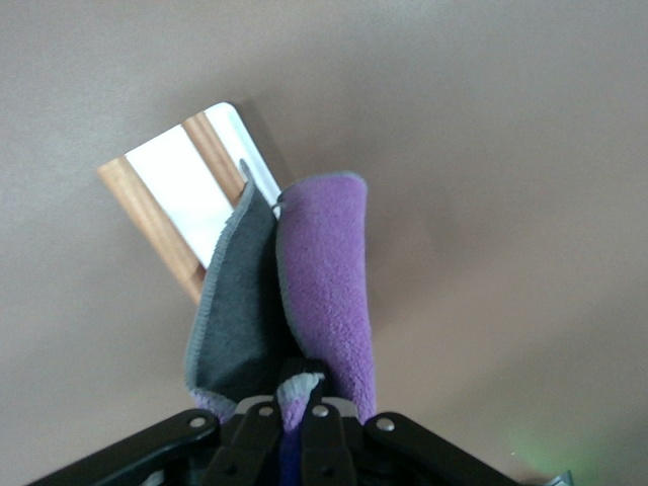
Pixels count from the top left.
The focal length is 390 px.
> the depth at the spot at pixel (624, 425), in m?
~0.582 m
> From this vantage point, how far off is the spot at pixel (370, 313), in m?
~0.393 m
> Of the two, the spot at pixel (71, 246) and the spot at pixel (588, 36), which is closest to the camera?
The spot at pixel (71, 246)
